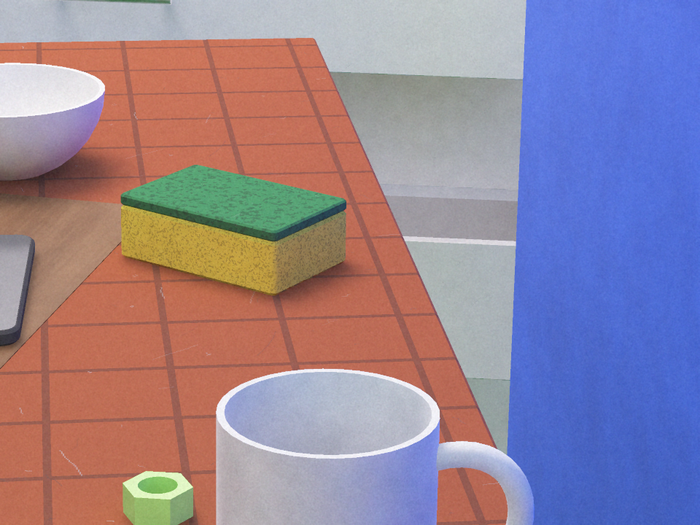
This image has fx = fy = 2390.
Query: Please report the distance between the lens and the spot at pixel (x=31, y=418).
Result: 108.6 centimetres or so.
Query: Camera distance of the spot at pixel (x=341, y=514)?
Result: 86.3 centimetres, roughly.
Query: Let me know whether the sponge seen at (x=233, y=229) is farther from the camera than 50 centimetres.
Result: yes
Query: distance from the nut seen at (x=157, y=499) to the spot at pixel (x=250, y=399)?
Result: It comes to 8.4 centimetres.
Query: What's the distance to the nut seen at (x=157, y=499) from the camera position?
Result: 97.8 centimetres, roughly.
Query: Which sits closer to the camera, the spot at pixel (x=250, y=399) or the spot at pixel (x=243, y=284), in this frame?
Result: The closer one is the spot at pixel (x=250, y=399).
